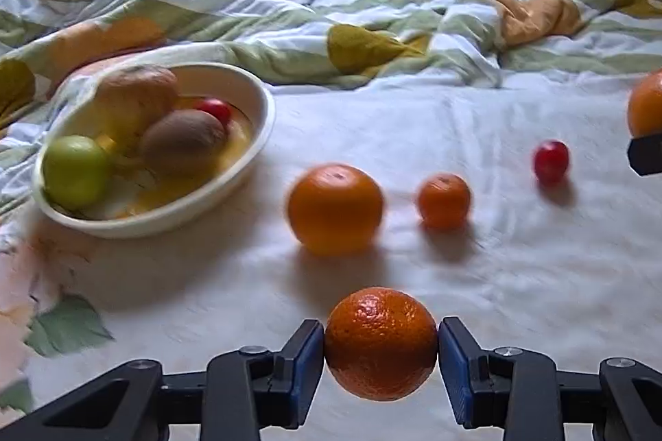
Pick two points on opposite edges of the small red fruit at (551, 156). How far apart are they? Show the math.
Real size ≈ 3.1 cm
Edges: (551, 140), (551, 184)
Size in pixels = 184 - 140 = 44 px
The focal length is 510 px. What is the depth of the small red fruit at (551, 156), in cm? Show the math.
Distance from the camera = focal length * real size / size in pixels = 510 * 3.1 / 44 = 35.9 cm
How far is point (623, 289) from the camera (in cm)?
28.3
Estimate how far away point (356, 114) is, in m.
0.41
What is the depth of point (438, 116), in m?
0.40
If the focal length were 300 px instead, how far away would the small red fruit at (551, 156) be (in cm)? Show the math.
Distance from the camera = focal length * real size / size in pixels = 300 * 3.1 / 44 = 21.1 cm
